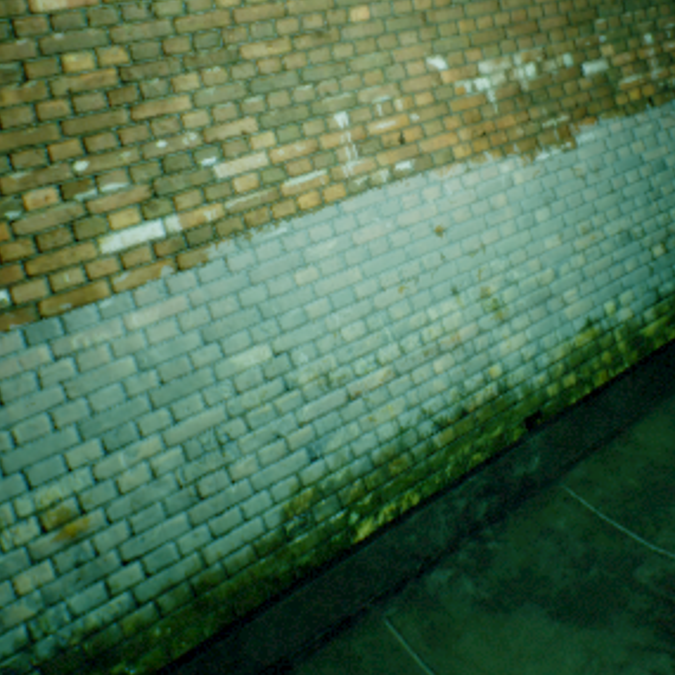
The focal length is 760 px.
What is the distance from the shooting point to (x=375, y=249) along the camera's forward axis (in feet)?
13.7

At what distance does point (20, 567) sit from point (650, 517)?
300 centimetres

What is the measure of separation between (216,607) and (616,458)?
2.33 metres

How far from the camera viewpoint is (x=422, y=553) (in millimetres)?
4161

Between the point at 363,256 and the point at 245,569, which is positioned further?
the point at 363,256

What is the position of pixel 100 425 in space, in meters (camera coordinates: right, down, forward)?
(-1.02, 0.34, 3.57)

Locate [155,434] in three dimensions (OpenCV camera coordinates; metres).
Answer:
(-0.80, 0.39, 3.67)

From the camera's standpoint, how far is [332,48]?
157 inches

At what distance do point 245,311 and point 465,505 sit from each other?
1586mm

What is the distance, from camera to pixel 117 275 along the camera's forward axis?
11.7 feet

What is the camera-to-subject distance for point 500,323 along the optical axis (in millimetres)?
4572

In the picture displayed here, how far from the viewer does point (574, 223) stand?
16.0 feet

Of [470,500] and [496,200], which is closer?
[470,500]

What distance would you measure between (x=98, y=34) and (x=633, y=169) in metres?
3.69

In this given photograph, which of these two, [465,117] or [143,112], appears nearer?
[143,112]

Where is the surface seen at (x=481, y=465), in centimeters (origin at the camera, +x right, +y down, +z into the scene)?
(82, 67, 442)

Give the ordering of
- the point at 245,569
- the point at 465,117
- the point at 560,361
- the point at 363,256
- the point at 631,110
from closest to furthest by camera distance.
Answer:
the point at 245,569
the point at 363,256
the point at 465,117
the point at 560,361
the point at 631,110

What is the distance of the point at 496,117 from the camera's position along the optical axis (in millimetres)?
4583

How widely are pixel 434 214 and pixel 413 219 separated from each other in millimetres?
155

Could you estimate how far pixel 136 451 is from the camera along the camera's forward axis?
3639 mm

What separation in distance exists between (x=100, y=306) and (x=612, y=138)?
11.8 feet

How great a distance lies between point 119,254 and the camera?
3.58 metres

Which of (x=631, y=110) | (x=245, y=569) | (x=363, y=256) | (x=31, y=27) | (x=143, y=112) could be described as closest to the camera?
(x=31, y=27)
